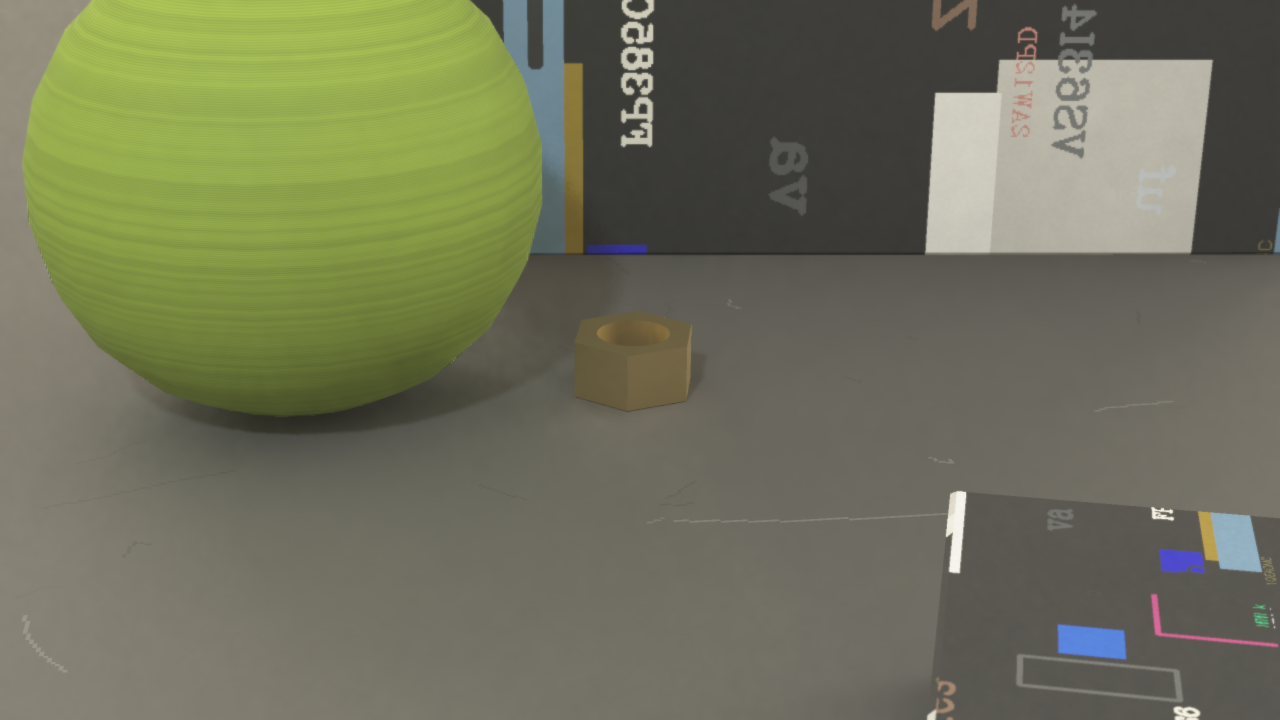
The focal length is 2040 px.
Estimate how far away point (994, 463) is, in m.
0.33
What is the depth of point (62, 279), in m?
0.32
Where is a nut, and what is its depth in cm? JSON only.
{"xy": [632, 361], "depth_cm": 34.1}
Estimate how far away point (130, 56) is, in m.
0.30
